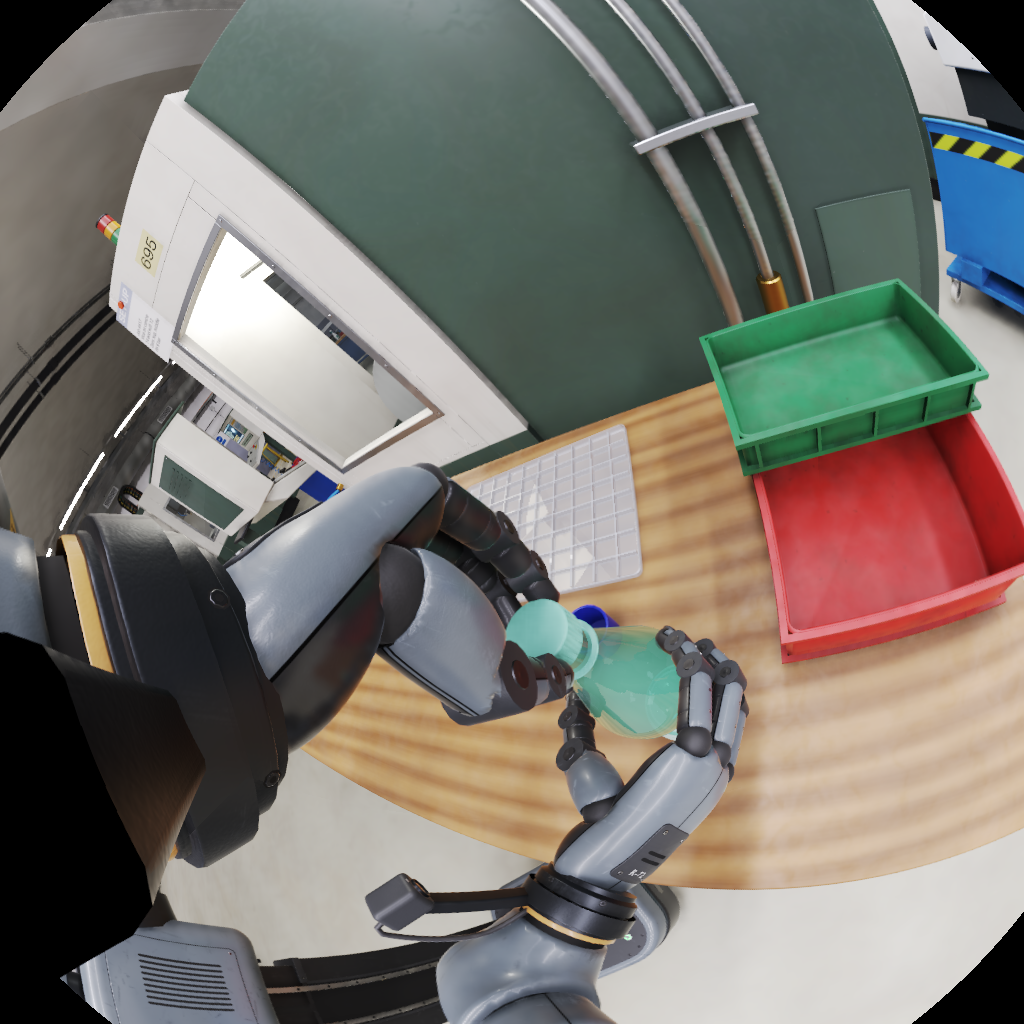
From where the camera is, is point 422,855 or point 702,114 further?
point 422,855

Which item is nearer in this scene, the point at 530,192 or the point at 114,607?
the point at 114,607

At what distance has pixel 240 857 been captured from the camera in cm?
186.3

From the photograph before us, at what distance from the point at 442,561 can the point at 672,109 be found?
0.739 metres

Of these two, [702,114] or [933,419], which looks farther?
[702,114]

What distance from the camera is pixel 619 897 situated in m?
0.119

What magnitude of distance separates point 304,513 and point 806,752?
1.543ft

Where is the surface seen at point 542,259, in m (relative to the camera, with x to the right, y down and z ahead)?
(0.058, -0.477, 0.633)

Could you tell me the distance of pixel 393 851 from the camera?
1292mm

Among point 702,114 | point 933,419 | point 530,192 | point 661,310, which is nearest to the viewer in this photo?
point 933,419

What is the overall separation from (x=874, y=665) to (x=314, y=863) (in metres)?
2.795

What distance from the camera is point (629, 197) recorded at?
498mm

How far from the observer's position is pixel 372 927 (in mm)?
1048

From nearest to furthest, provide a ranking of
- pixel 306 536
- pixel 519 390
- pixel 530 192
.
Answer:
pixel 306 536 < pixel 530 192 < pixel 519 390

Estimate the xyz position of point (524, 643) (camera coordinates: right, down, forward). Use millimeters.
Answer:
(6, 59, 170)

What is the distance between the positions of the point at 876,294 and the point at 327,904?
3096 millimetres

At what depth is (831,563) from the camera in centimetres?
34.9

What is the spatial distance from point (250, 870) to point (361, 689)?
10.780 ft

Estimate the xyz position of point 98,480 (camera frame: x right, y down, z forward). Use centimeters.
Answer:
(-830.9, -63.3, 468.1)

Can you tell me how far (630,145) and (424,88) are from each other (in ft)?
1.154

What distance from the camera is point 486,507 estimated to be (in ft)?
0.524

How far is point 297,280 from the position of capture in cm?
68.0

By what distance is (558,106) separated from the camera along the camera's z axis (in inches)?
14.80
